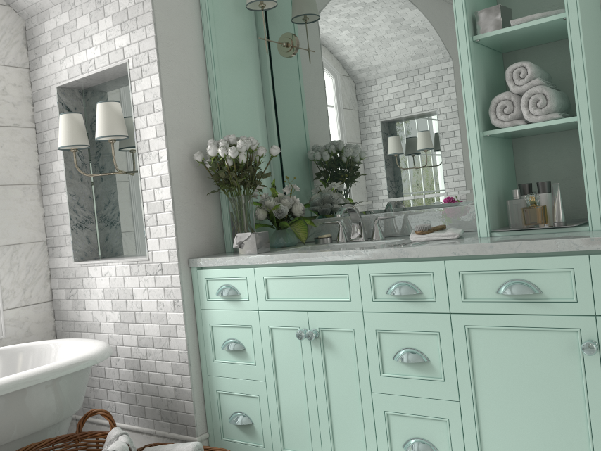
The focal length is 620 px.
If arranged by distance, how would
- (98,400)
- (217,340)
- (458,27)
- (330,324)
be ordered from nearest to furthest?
(458,27) < (330,324) < (217,340) < (98,400)

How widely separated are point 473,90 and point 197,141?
1553 millimetres

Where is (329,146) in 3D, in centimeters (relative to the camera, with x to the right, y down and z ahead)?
(17, -46, 362)

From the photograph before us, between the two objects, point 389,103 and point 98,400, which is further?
point 98,400

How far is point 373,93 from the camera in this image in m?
3.42

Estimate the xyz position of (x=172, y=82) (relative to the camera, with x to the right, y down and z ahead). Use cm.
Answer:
(-69, -77, 334)

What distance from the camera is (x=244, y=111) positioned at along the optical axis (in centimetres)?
371

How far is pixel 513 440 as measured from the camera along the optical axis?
239 cm

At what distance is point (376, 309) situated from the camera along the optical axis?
269 centimetres

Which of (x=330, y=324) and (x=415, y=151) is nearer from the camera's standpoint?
(x=330, y=324)

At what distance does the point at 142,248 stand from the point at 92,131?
0.84 m

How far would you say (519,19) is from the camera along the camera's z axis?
2534mm

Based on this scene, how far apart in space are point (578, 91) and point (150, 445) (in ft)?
8.37

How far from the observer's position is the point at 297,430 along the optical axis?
3.01m

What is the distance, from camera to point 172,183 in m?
3.29

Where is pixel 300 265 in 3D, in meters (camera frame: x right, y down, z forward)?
(0.00, 0.19, 2.96)

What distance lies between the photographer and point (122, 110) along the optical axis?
3.75 m

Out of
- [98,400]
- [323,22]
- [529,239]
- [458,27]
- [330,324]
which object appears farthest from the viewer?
[98,400]

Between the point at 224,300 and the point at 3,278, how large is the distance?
59.1 inches

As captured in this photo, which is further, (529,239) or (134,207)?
(134,207)

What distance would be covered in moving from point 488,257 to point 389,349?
59 centimetres

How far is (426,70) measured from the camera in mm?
3223

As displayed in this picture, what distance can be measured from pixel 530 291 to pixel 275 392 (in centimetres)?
137
